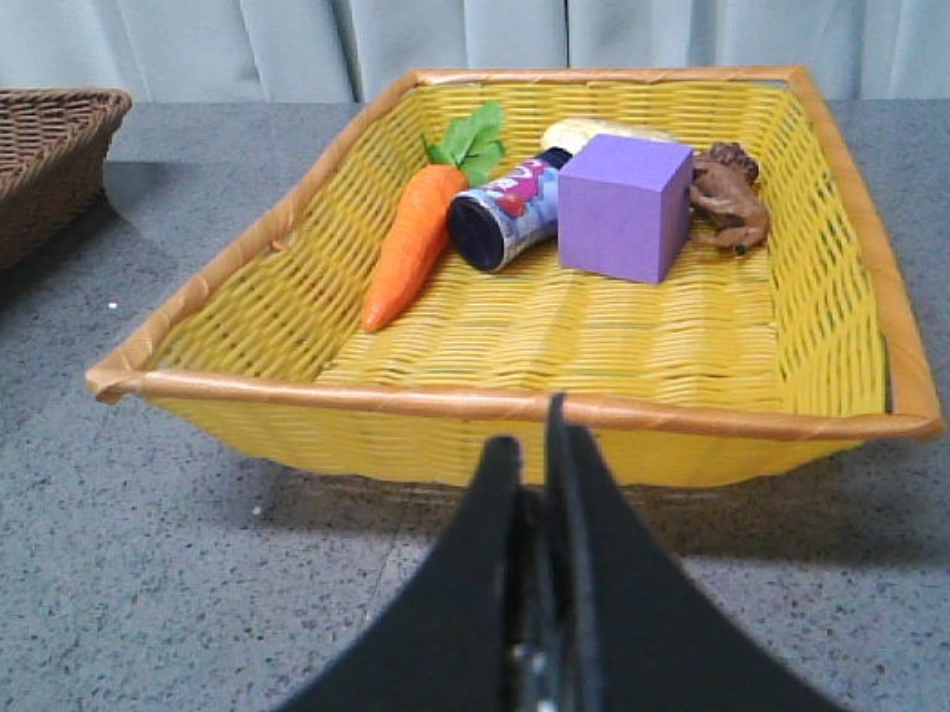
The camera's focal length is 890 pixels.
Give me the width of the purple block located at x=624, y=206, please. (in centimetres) I'd put it at 7.5 cm.
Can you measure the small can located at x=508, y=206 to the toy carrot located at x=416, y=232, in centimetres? It comes to 5.4 cm.
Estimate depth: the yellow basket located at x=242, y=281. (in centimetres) Approximately 41.2 cm.
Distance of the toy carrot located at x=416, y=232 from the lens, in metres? Approximately 0.497 m.
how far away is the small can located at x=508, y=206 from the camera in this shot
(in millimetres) The camera is 494 mm from the small can located at x=508, y=206.
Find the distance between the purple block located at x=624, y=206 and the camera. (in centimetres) About 47.3 cm.
